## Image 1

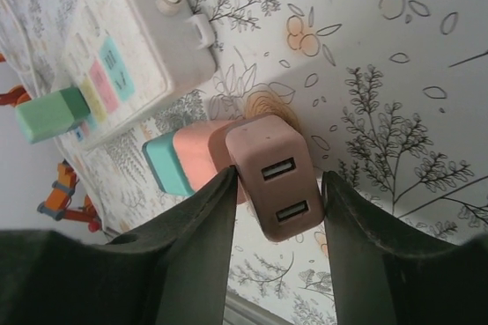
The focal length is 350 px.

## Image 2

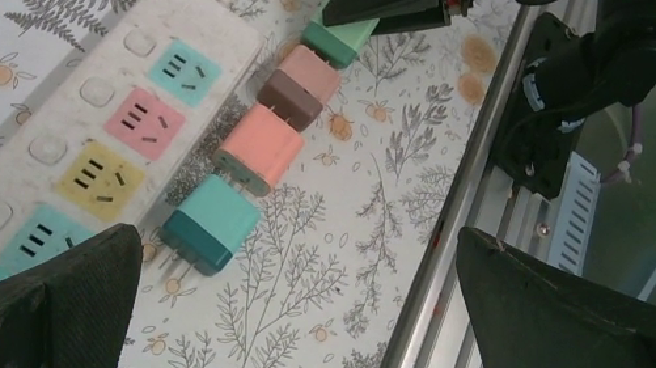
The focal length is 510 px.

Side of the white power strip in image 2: left.
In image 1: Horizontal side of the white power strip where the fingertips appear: right
